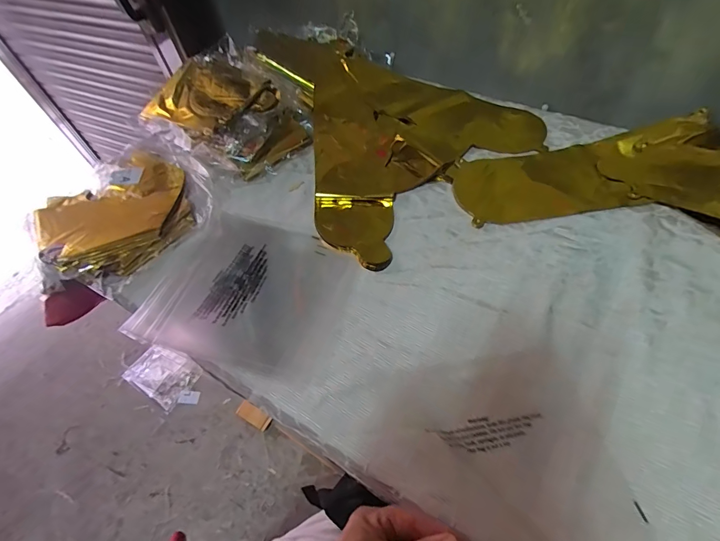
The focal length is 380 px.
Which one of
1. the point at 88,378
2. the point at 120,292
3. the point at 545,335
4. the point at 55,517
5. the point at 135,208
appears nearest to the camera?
the point at 545,335

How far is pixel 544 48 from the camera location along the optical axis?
0.555 metres

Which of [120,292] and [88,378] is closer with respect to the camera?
[120,292]

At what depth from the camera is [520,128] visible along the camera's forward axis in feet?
2.031

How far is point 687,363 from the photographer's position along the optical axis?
36.8 cm

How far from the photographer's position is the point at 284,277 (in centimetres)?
46.4

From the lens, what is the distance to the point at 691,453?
0.322 metres

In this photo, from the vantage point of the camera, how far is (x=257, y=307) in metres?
0.441

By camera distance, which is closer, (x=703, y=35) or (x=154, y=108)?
(x=703, y=35)

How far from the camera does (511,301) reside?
43.0cm

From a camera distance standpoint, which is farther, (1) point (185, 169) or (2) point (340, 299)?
(1) point (185, 169)

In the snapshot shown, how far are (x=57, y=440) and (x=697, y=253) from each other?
1635 millimetres

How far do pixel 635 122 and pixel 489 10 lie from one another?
269mm

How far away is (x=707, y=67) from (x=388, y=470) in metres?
0.611

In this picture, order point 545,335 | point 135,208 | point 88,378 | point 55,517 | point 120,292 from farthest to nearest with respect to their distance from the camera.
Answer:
point 88,378, point 55,517, point 135,208, point 120,292, point 545,335

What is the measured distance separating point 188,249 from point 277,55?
0.358 m

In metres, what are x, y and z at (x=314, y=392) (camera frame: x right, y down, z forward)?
(-0.045, 0.121, 0.377)

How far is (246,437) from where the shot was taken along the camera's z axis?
1.081 metres

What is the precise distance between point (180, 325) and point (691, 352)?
531 mm

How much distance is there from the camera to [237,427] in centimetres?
110.1

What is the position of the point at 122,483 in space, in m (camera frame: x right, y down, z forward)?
(-0.646, 0.578, 1.027)

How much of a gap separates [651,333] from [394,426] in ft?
0.924

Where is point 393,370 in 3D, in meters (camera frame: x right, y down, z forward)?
(0.034, 0.102, 0.384)
